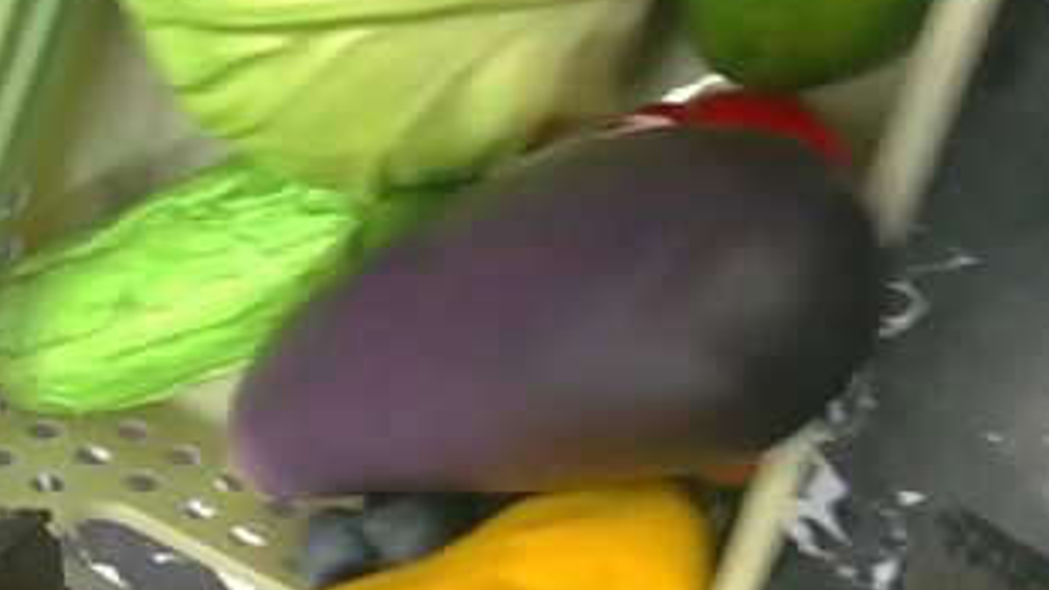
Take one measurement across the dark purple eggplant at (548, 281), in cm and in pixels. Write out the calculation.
Physical size ~ 4.8 cm
Edge pixels: (534, 162), (574, 485)
Size in pixels = sqrt((574 - 534)**2 + (485 - 162)**2) = 325 px
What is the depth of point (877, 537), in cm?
31.7
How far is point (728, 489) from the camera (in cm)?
26.1
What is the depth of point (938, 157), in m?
0.29
